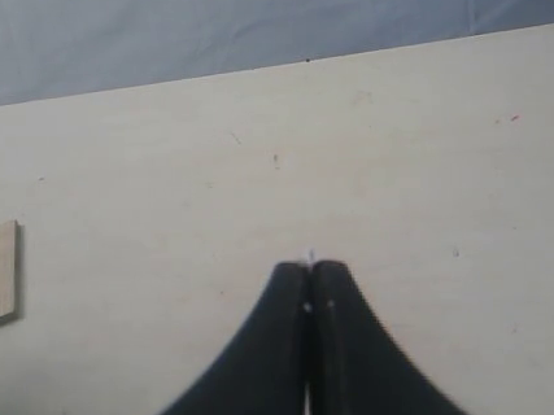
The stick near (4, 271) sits 16.3in from the gripper's fingertips.
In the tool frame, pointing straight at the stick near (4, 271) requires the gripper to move down.
